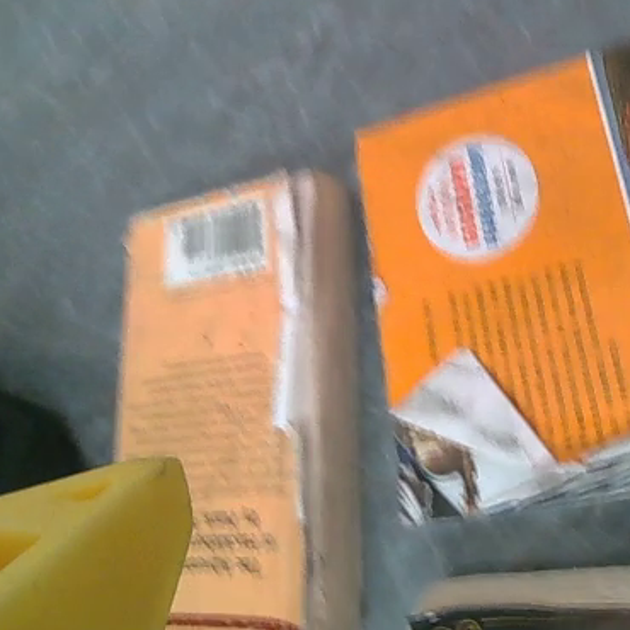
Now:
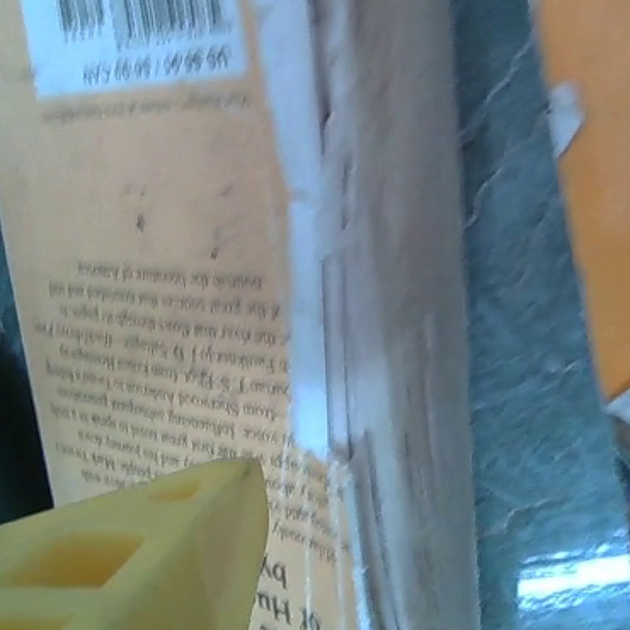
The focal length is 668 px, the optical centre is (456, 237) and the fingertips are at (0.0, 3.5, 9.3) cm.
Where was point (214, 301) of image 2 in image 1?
[236, 368]
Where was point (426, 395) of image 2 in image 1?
[334, 408]
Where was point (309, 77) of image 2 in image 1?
[295, 265]
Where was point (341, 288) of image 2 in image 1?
[300, 349]
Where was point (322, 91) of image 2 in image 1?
[300, 270]
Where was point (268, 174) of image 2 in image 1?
[272, 307]
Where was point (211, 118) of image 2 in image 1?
[249, 285]
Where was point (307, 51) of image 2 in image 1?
[295, 256]
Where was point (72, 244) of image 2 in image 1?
[164, 355]
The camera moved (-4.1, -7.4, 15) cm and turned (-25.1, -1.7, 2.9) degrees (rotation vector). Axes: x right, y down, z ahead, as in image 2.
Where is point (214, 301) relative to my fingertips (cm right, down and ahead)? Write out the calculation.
Same point in image 1: (236, 368)
Lens distortion: small
Corrected for the turn = (236, 368) rotated by (25.1, 1.7, -2.9) degrees = (256, 81)
Parallax in y = 81 − 301 = -220 px
Pixels from centre = 81 − 237 = -156 px
Depth = (focal length × move down − pixels from centre × move ahead) ÷ parallax = (668 × (-7.4) − (-156) × 15) ÷ (-220) = (-4943.2 − (-2340)) ÷ (-220) = -2603.2 ÷ (-220) = 11.8 cm
Right of the camera = (x − centre x) × depth ÷ focal length = (214 − 456) × 11.8 ÷ 668 = -4.3 cm
Down from the camera = (y − centre y) × depth ÷ focal length = (301 − 237) × 11.8 ÷ 668 = 1.1 cm
Offset = (right, down, depth) − fingertips = (-4.3, 1.1, 11.8) − (0.0, 3.5, 9.3) = (-4.3, -2.4, 2.5) cm
Between the fingers? no
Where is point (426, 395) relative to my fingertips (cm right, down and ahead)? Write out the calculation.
Same point in image 1: (334, 408)
Lens distortion: small
Corrected for the turn = (334, 408) rotated by (25.1, 1.7, -2.9) degrees = (358, 116)
Parallax in y = 116 − 395 = -279 px
Pixels from centre = 116 − 237 = -121 px
Depth = (focal length × move down − pixels from centre × move ahead) ÷ parallax = (668 × (-7.4) − (-121) × 15) ÷ (-279) = (-4943.2 − (-1815)) ÷ (-279) = -3128.2 ÷ (-279) = 11.2 cm
Right of the camera = (x − centre x) × depth ÷ focal length = (426 − 456) × 11.2 ÷ 668 = -0.5 cm
Down from the camera = (y − centre y) × depth ÷ focal length = (395 − 237) × 11.2 ÷ 668 = 2.6 cm
Offset = (right, down, depth) − fingertips = (-0.5, 2.6, 11.2) − (0.0, 3.5, 9.3) = (-0.5, -0.9, 1.9) cm
Between the fingers? no
